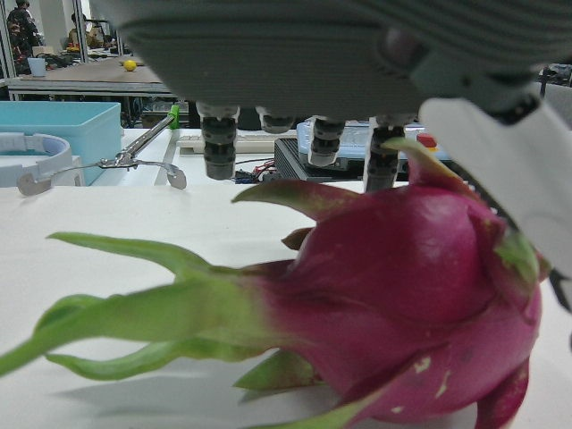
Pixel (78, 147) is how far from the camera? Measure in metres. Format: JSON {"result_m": 0.633}
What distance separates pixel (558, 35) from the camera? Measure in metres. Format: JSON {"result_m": 0.064}
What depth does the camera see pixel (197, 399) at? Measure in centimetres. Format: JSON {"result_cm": 19.1}
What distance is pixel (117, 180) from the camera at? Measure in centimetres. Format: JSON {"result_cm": 70.7}
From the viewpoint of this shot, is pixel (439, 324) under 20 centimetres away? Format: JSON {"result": true}
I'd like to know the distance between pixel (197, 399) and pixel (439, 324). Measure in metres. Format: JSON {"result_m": 0.117}
